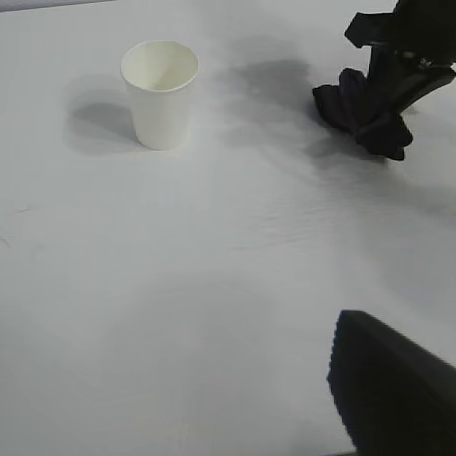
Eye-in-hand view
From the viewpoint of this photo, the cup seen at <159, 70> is 49.8 centimeters away.
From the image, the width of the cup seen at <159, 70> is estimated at 5.5 centimeters.
